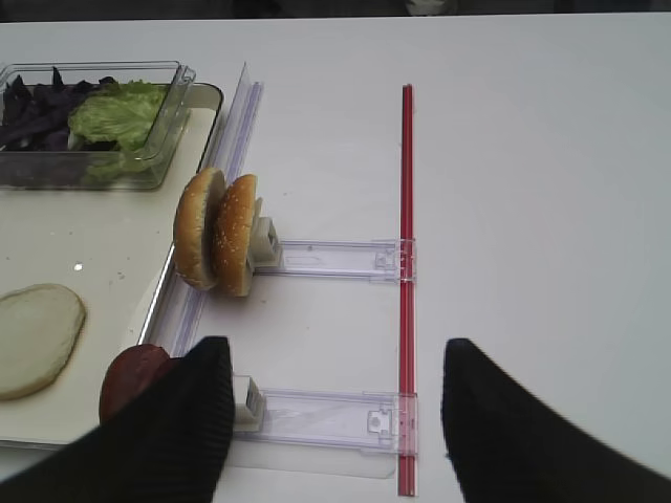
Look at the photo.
Please tell me the depth of the point at (383, 281) as seen from the camera.
[a] 24.2 cm
[b] 40.1 cm
[c] 8.8 cm
[d] 14.6 cm
Answer: b
Please tell me the depth of the point at (143, 258) as seen from the camera.
[a] 87.4 cm
[b] 179.7 cm
[c] 369.6 cm
[d] 42.5 cm
Answer: d
Please tell me the depth of the point at (155, 368) as seen from the camera.
[a] 30.2 cm
[b] 56.4 cm
[c] 105.1 cm
Answer: a
Please tell me the depth of the point at (207, 334) as seen from the camera.
[a] 38.0 cm
[b] 67.7 cm
[c] 120.5 cm
Answer: a
Please tell me the depth of the point at (599, 72) as seen from the camera.
[a] 31.2 cm
[b] 54.4 cm
Answer: b
